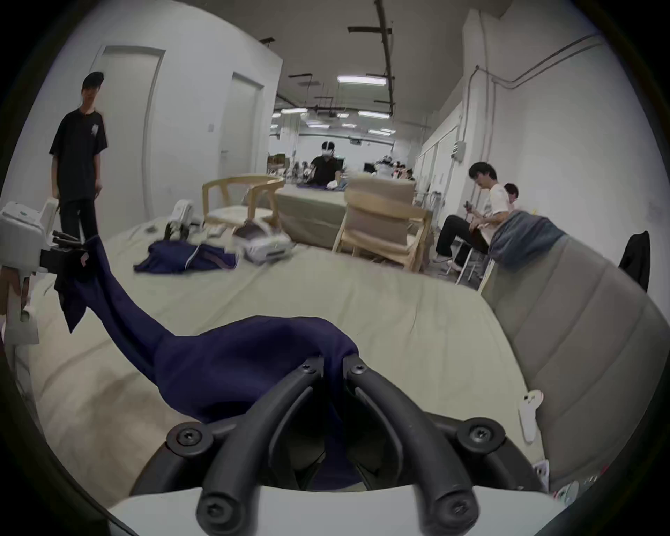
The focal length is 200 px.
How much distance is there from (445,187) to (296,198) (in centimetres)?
334.2

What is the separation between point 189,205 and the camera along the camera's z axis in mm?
729

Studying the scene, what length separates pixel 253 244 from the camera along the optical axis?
0.637m

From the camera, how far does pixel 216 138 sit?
2.007 metres

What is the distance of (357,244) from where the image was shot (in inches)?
50.06

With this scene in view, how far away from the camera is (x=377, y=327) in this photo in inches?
18.23

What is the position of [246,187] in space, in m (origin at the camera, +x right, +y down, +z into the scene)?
(-1.555, -1.433, 3.101)

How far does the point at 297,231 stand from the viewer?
2.000 metres

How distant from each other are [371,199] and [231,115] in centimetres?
277.2

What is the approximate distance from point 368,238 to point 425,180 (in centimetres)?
590.2

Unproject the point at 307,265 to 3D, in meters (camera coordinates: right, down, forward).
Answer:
(-0.097, -0.012, 0.700)

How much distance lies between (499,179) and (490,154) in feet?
1.415

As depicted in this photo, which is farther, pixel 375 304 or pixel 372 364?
pixel 375 304

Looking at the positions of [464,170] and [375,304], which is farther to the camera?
[464,170]

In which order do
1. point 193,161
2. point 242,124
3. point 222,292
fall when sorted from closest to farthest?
point 222,292
point 193,161
point 242,124

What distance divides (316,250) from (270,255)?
221 millimetres

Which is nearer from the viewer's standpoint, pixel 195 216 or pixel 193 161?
pixel 195 216

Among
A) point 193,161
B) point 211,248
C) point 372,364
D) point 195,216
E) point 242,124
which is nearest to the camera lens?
point 372,364

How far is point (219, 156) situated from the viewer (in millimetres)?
2204

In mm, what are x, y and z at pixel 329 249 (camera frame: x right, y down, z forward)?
(-58, -197, 2005)

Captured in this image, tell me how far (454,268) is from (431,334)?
1.805m

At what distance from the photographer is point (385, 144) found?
20.095 feet

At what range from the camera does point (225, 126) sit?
2084 mm
